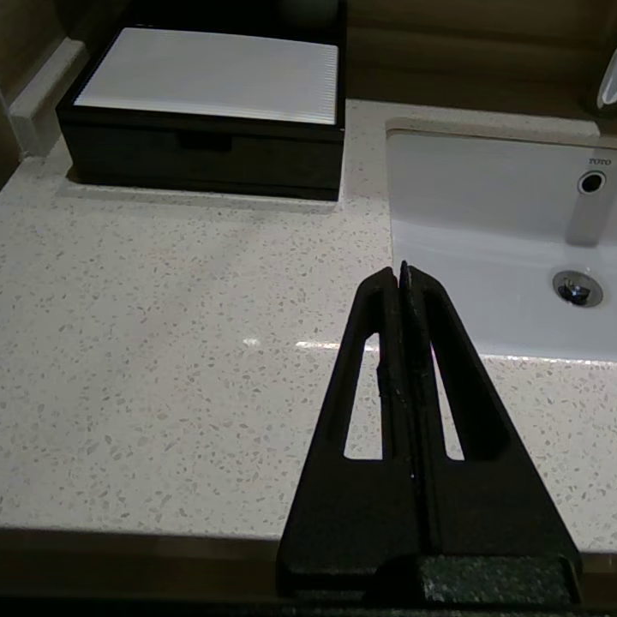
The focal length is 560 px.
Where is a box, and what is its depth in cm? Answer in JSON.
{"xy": [206, 128], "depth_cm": 41.7}
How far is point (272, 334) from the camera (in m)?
0.370
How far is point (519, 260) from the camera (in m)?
0.647
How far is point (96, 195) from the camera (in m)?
0.449
